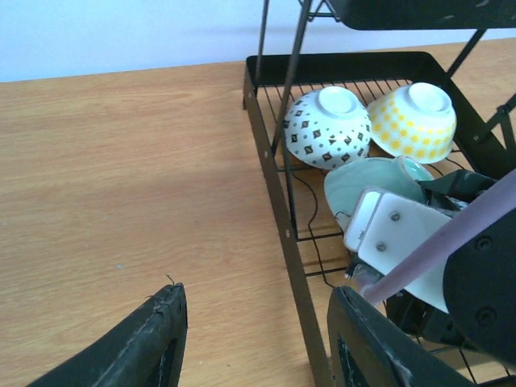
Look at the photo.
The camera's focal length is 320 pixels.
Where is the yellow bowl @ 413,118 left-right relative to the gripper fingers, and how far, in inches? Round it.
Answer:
right 7 in
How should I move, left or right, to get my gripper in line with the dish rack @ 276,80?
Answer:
right
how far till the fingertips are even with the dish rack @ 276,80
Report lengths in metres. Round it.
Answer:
0.41 m
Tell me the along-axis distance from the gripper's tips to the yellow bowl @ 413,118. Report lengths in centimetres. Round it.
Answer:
31 cm
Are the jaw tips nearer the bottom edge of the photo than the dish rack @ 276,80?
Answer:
yes
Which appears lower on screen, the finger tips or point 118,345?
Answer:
point 118,345
